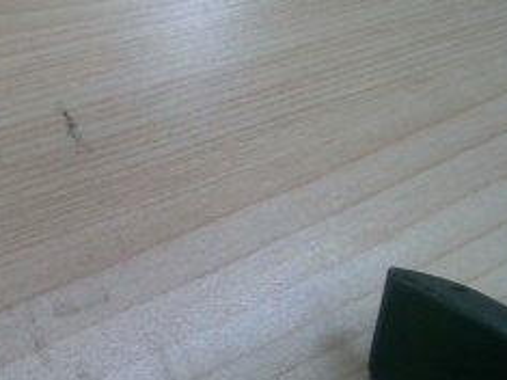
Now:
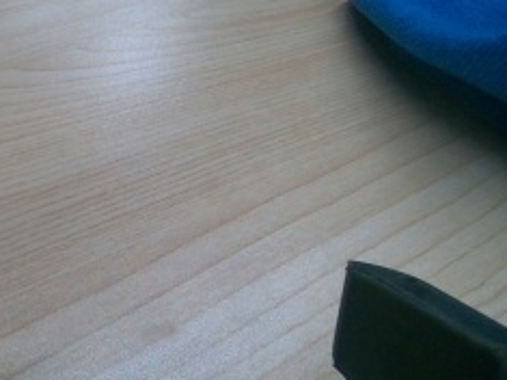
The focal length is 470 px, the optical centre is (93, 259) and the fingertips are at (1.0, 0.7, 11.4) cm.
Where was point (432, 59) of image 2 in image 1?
out of view
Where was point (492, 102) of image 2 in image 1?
out of view
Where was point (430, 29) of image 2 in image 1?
out of view
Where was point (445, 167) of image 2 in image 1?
out of view
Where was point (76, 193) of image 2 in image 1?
[256, 80]
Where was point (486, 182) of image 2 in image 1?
out of view
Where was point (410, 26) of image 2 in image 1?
out of view
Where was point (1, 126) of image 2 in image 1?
[159, 3]
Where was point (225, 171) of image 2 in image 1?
[433, 64]
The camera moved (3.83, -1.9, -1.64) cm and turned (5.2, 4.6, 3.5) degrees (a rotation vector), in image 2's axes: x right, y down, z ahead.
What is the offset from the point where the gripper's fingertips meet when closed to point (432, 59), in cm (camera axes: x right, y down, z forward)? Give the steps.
Match in image 1: out of view, so can't triangulate
Depth by eye: about 17.3 cm
Right of the camera: about 12.6 cm
Down from the camera: about -7.5 cm
From the fingertips = (right, down, depth) - fingertips = (12.6, -7.5, 17.3) - (1.0, 0.7, 11.4) = (11.6, -8.2, 5.9) cm
Between the fingers? no
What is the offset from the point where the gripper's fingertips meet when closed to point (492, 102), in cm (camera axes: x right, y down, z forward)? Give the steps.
Match in image 1: out of view, so can't triangulate
Depth by eye: about 17.4 cm
Right of the camera: about 15.0 cm
Down from the camera: about -5.9 cm
From the fingertips = (right, down, depth) - fingertips = (15.0, -5.9, 17.4) - (1.0, 0.7, 11.4) = (14.0, -6.6, 6.0) cm
Between the fingers? no
